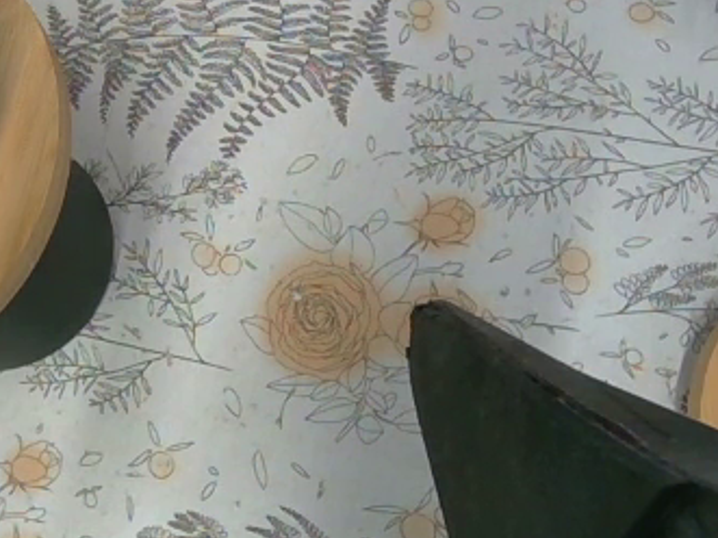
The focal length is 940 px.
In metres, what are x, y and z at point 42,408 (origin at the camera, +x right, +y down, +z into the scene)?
(-0.115, 0.052, 0.332)

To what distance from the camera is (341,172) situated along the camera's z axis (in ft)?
1.157

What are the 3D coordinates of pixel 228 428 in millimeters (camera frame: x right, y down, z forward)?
(-47, 56, 334)

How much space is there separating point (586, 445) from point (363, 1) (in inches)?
11.59

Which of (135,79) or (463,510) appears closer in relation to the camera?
(463,510)

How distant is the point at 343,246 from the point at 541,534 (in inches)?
9.55

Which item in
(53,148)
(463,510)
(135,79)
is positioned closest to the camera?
(463,510)

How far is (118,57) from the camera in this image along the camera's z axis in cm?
35.8

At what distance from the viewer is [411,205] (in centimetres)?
35.1

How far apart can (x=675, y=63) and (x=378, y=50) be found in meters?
0.104

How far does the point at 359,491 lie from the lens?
1.090 feet

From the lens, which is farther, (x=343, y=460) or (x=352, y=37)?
(x=352, y=37)

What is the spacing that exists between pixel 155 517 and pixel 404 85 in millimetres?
182

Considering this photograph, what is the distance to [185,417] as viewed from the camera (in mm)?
334

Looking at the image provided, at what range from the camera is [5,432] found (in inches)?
12.98

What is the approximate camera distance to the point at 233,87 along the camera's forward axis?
0.357 meters

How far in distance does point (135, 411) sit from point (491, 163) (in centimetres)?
15.6

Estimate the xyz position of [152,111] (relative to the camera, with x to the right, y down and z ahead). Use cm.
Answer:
(-7.9, -6.1, 35.5)

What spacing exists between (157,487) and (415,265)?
120 millimetres

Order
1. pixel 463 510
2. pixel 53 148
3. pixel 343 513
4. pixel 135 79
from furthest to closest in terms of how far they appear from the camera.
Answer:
pixel 135 79
pixel 343 513
pixel 53 148
pixel 463 510

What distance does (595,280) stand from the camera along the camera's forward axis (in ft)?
1.144

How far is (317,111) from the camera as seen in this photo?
0.357 m

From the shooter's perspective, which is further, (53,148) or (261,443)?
(261,443)
